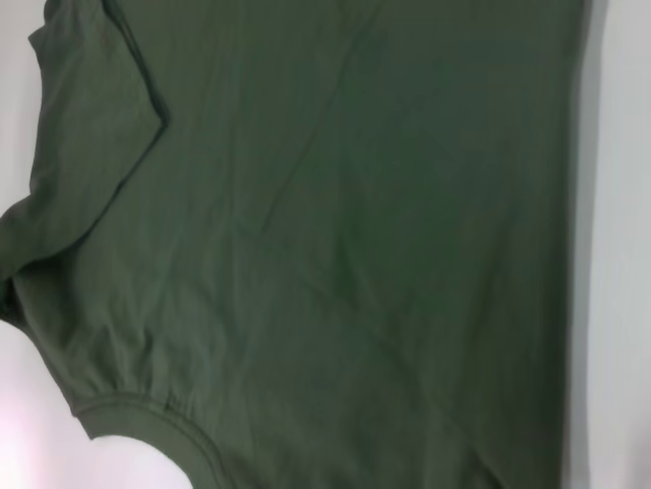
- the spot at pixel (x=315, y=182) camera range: 12 in.
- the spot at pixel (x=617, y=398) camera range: 8 in.
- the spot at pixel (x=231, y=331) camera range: 13 in.
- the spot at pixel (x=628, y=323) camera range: 8 in.
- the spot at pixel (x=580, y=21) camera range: 9 in.
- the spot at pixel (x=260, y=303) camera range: 13 in.
